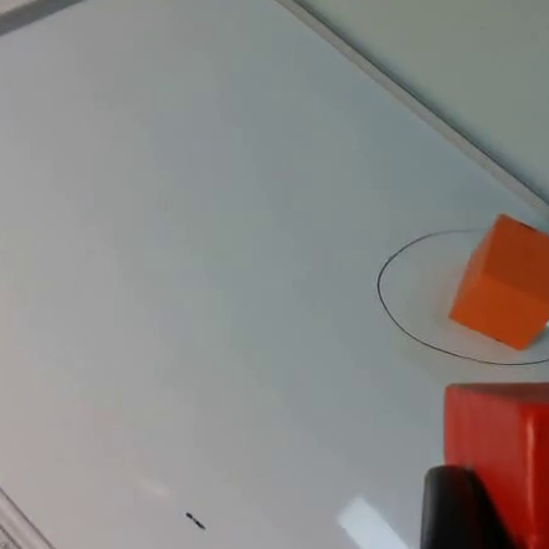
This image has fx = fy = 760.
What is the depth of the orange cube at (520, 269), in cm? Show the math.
True span ≈ 7.1 cm
Edges: (490, 337), (537, 232)
Apparent span = √((537 - 490)² + (337 - 232)²) = 115 px
Distance from the camera = focal length × true span / apparent span = 760 × 7.1 / 115 = 46.9 cm
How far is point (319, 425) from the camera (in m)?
0.422
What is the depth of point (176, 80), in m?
0.545
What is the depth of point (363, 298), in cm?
47.4
